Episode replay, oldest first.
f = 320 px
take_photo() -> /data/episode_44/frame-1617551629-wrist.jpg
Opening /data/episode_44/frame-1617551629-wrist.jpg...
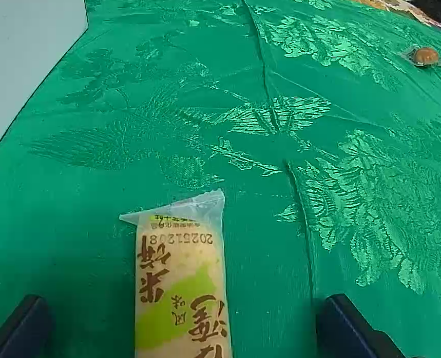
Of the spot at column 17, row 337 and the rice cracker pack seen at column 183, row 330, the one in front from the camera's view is the spot at column 17, row 337.
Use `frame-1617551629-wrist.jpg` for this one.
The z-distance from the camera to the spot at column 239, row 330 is 112 millimetres.
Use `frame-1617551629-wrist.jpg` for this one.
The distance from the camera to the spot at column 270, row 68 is 237 millimetres.
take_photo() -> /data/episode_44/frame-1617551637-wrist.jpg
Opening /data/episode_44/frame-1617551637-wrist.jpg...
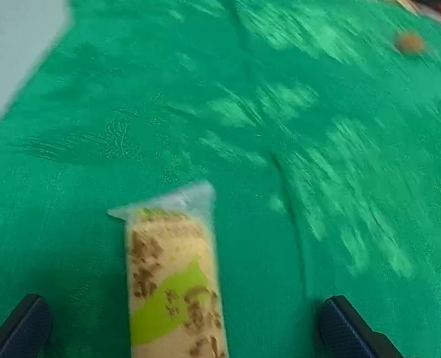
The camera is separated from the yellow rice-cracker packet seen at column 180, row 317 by 100 millimetres.
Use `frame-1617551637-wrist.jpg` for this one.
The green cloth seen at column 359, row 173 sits 168 millimetres from the camera.
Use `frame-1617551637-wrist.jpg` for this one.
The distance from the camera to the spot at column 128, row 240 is 123 millimetres.
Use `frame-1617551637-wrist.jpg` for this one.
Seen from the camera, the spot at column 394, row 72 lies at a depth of 259 millimetres.
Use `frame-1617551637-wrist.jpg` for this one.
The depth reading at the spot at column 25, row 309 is 85 millimetres.
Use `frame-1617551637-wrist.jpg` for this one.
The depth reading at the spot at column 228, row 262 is 128 millimetres.
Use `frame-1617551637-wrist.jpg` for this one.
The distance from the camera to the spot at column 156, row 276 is 109 millimetres.
